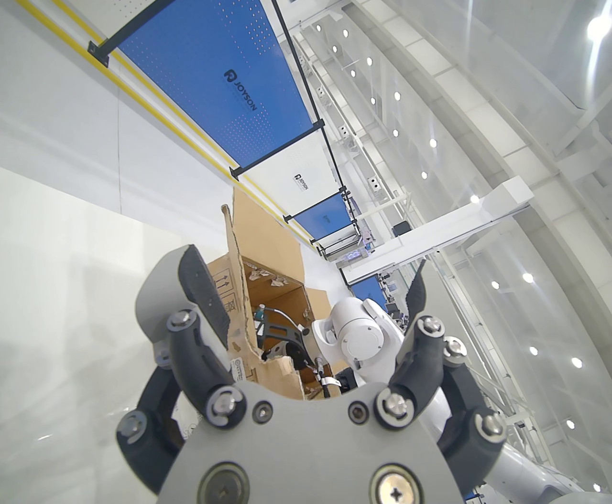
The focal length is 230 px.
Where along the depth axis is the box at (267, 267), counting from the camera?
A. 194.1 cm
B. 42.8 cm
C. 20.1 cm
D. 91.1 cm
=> B
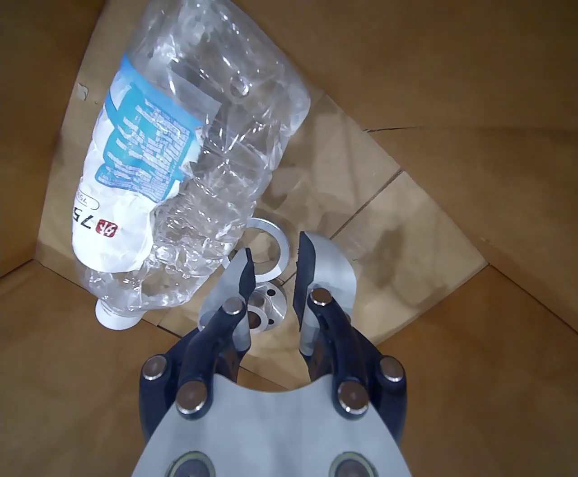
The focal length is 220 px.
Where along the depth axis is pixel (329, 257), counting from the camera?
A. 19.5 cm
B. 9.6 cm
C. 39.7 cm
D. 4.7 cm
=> B
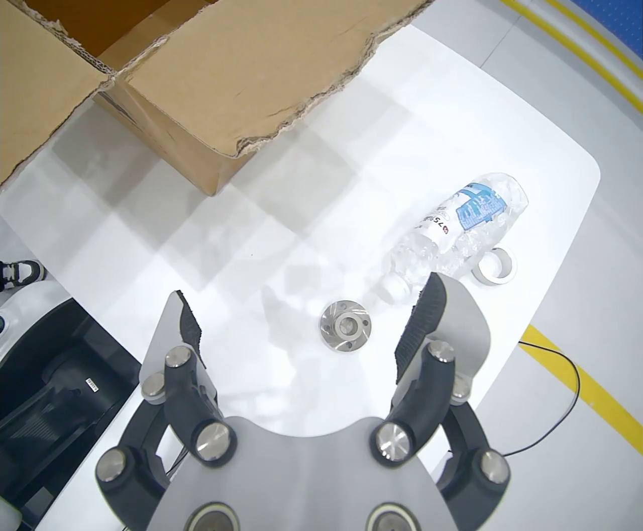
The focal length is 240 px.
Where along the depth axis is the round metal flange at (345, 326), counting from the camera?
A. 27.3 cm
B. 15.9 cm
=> A
